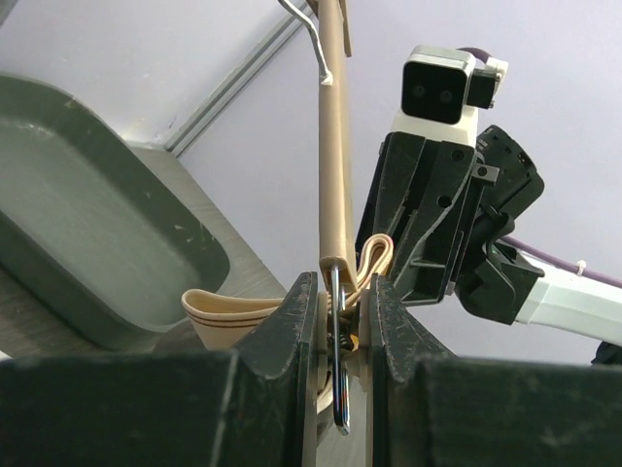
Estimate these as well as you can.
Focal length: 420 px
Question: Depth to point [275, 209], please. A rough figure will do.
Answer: around 87 centimetres

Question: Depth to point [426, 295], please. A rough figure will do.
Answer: around 25 centimetres

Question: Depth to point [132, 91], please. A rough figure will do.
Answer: around 71 centimetres

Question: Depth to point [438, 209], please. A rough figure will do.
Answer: around 24 centimetres

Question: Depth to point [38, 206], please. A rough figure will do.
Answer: around 49 centimetres

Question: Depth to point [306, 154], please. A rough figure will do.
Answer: around 85 centimetres

